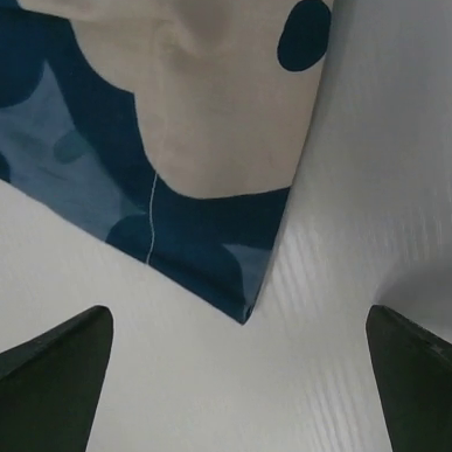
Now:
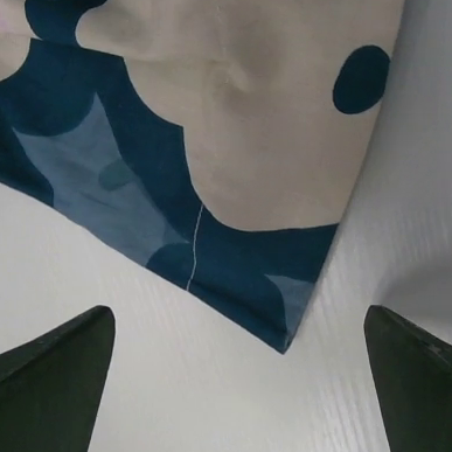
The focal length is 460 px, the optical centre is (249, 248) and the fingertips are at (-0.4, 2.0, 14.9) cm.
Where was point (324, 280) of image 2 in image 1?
[280, 248]
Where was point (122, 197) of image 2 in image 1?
[77, 170]
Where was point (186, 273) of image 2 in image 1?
[145, 246]
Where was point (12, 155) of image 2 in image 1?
out of view
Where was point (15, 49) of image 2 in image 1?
out of view
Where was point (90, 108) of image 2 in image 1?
[41, 76]
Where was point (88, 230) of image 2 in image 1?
[47, 206]
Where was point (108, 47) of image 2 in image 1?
[51, 8]
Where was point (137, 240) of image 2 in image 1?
[95, 213]
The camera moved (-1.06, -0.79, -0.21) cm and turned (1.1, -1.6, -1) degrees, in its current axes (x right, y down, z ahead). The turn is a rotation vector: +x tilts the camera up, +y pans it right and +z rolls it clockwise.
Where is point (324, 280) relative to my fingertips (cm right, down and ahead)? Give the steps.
Match in image 1: (280, 248)
Lens distortion: small
Corrected for the turn = (280, 248) rotated by (-1.1, 1.6, 1) degrees = (293, 257)
Shift in x = 293 − 324 = -31 px
Pixels from centre = 293 − 249 = 44 px
Depth = (focal length × move right − pixels from centre × move ahead) / shift = (460 × (-1.06) − 44 × (-0.21)) / (-31) = (-487.6 − (-9.24)) / (-31) = -478.36 / (-31) = 15.4 cm
Right of the camera = (x − centre x) × depth / focal length = (324 − 249) × 15.4 / 460 = 2.5 cm
Down from the camera = (y − centre y) × depth / focal length = (280 − 248) × 15.4 / 460 = 1.1 cm
From the fingertips = (right, down, depth) − fingertips = (2.5, 1.1, 15.4) − (-0.4, 2.0, 14.9) = (2.9, -0.9, 0.5) cm
Between the fingers? maybe
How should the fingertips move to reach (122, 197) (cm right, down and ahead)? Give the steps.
Match in image 1: (77, 170)
Lens distortion: small
Corrected for the turn = (77, 170) rotated by (-1.1, 1.6, 1) degrees = (93, 177)
Shift in x = 93 − 122 = -29 px
Pixels from centre = 93 − 249 = -156 px
Depth = (focal length × move right − pixels from centre × move ahead) / shift = (460 × (-1.06) − (-156) × (-0.21)) / (-29) = (-487.6 − 32.76) / (-29) = -520.36 / (-29) = 17.9 cm
Right of the camera = (x − centre x) × depth / focal length = (122 − 249) × 17.9 / 460 = -4.9 cm
Down from the camera = (y − centre y) × depth / focal length = (197 − 248) × 17.9 / 460 = -2.0 cm
From the fingertips = (right, down, depth) − fingertips = (-4.9, -2.0, 17.9) − (-0.4, 2.0, 14.9) = (-4.5, -4.0, 3.0) cm
Between the fingers? no
